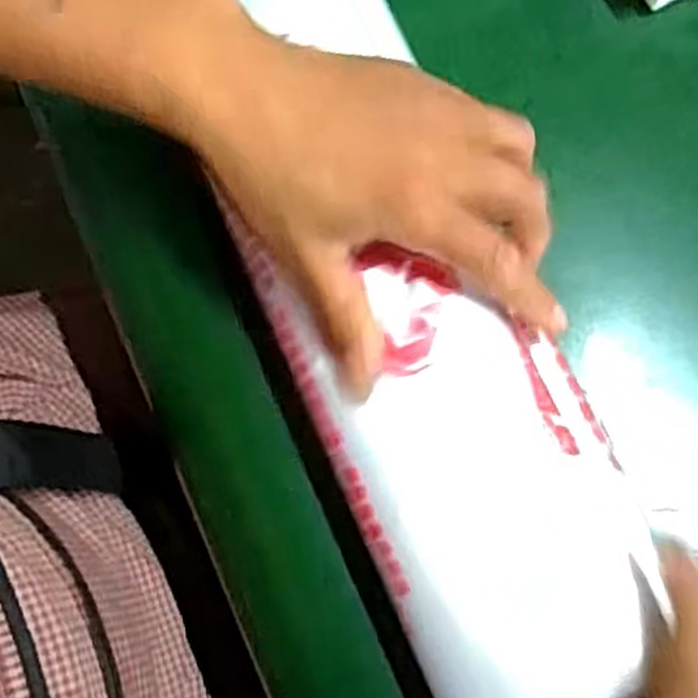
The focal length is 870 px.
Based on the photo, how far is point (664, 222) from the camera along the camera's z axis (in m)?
0.38

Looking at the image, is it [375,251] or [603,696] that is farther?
[375,251]

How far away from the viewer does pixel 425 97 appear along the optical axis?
30.8cm

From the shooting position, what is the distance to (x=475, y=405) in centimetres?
30.9

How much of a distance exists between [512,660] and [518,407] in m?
0.09

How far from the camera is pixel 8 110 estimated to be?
1.12 metres

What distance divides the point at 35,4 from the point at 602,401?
248mm

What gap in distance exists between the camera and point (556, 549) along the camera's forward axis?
0.30 meters

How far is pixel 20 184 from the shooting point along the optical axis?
3.804 feet

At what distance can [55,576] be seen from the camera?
0.38 m

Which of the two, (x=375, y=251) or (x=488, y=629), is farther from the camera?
(x=375, y=251)

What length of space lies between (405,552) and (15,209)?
1.02 metres

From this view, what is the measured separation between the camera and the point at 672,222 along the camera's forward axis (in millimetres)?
376

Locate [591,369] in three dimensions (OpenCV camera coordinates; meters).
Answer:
(0.099, 0.009, 0.353)

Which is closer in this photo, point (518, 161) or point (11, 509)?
point (518, 161)

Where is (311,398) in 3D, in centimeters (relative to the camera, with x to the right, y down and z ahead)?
(-1.4, 1.8, 31.8)

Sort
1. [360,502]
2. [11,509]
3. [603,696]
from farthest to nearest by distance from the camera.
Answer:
[11,509] → [360,502] → [603,696]

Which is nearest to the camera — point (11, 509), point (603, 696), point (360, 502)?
point (603, 696)

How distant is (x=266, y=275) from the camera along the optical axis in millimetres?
328

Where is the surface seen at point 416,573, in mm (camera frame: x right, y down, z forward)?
(23, 77, 300)

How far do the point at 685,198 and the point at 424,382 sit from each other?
0.517ft

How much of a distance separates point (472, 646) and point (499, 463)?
0.06 meters

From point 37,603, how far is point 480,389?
8.01 inches
